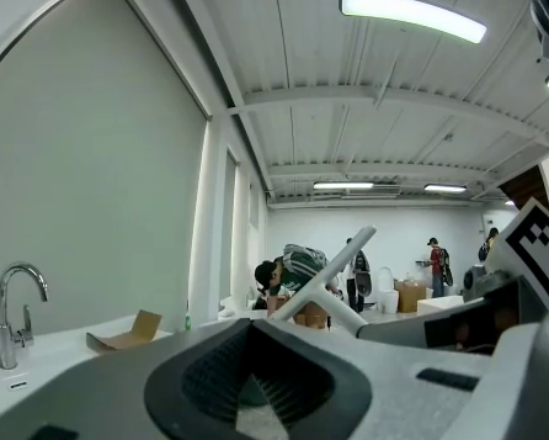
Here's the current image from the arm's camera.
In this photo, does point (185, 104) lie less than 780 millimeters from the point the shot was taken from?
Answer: No
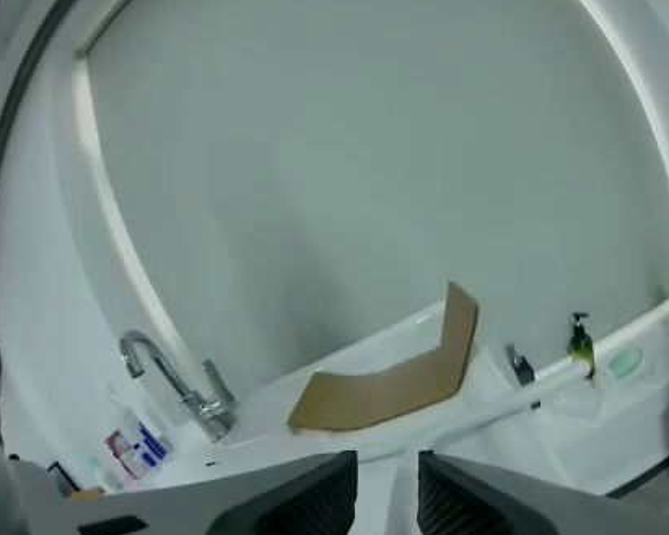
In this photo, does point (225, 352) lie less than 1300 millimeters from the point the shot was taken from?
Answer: Yes
